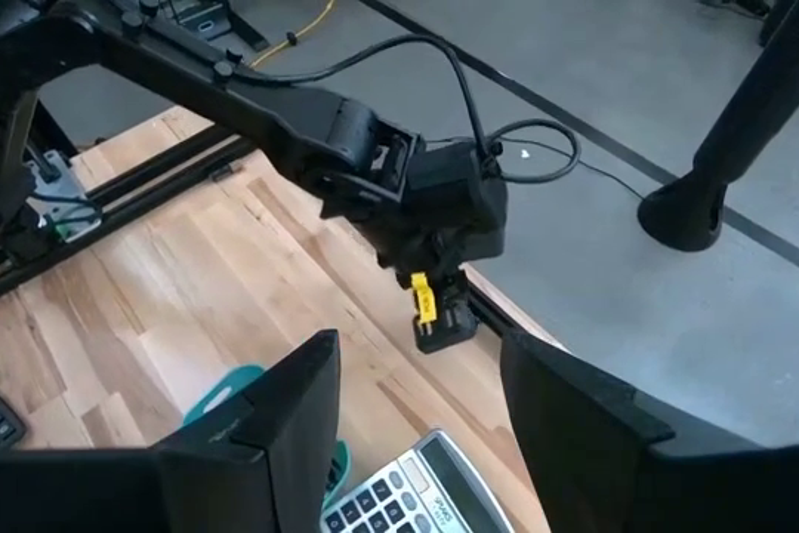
The grey calculator seen at 426,495: still ahead of the fingertips after they advance 550 millimetres in the direction they face?

No

how far is the grey calculator seen at 426,495 off the gripper line vertically in the hand cam
No need to be exact. Write numbers in words.

Down by two hundred eighty-three millimetres

